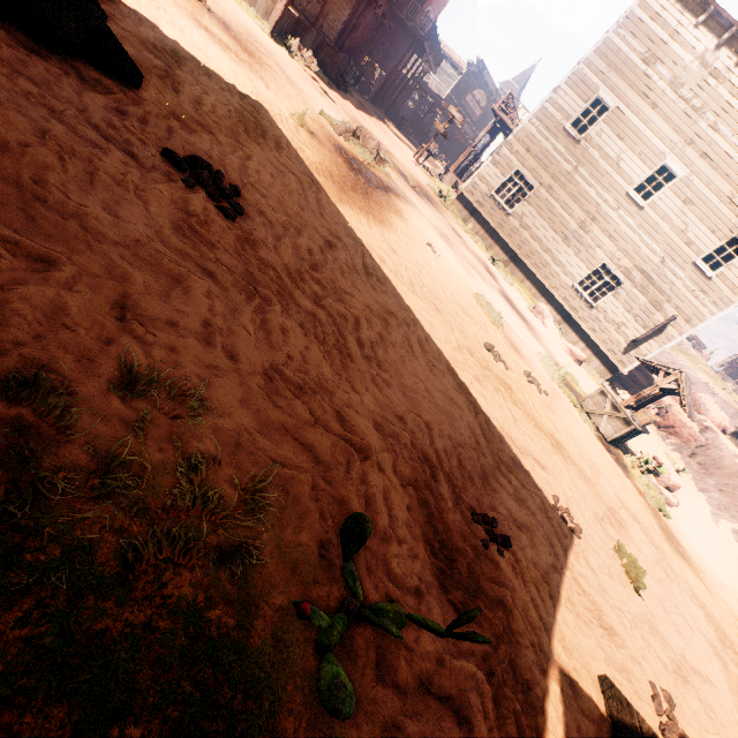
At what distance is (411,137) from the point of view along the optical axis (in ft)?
111

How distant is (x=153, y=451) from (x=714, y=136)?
2139 centimetres

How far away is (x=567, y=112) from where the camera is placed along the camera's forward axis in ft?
53.3

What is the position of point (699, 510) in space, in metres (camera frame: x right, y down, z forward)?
(11.88, 5.08, 13.27)

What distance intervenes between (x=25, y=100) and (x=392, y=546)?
11.8ft

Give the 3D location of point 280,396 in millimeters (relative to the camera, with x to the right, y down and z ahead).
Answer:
(-536, 165, 2240)

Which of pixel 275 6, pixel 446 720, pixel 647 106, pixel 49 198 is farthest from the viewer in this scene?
pixel 647 106

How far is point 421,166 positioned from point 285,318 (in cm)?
2313

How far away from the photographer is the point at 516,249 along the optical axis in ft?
60.0

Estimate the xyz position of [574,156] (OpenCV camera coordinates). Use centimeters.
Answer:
(920, -950, 1648)

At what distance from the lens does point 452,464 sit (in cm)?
358

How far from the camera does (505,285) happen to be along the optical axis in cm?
1516

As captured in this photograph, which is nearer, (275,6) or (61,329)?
(61,329)

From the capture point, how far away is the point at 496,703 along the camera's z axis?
2010 millimetres

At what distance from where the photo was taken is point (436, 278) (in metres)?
7.70

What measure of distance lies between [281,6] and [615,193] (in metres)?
14.9

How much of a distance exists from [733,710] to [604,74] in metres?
20.5

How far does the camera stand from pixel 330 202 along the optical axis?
6004mm

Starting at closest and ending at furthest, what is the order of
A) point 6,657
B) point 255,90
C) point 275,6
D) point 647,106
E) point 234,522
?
point 6,657
point 234,522
point 255,90
point 275,6
point 647,106

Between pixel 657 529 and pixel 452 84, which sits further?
pixel 452 84

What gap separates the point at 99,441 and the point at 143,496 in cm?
28

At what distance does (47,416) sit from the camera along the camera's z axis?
134 centimetres

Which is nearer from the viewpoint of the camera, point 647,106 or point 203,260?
point 203,260
